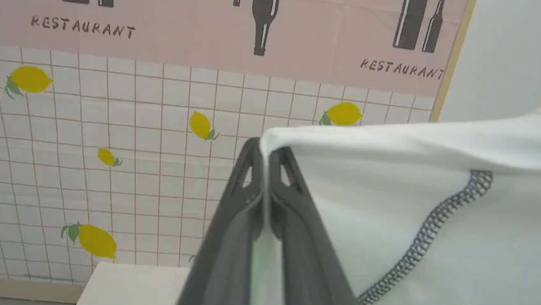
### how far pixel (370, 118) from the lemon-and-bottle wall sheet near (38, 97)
64.1 centimetres.

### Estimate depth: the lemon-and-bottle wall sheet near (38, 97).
53.6 centimetres.

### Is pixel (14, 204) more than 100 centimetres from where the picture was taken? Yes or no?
No.

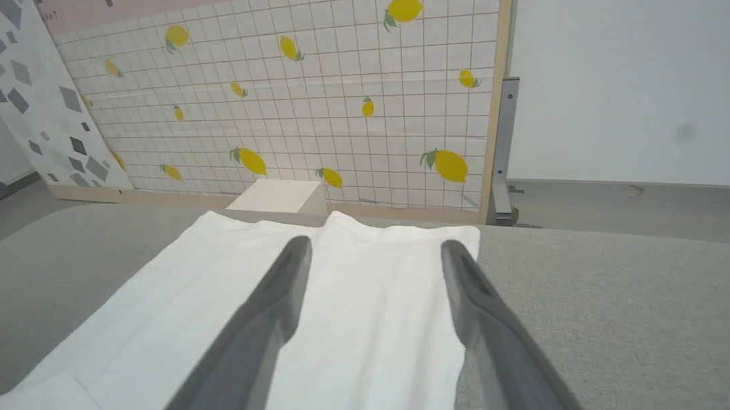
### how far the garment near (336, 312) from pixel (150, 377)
15.1 centimetres.

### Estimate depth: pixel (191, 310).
30.0 centimetres.

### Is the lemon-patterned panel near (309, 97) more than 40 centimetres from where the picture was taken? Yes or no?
Yes.

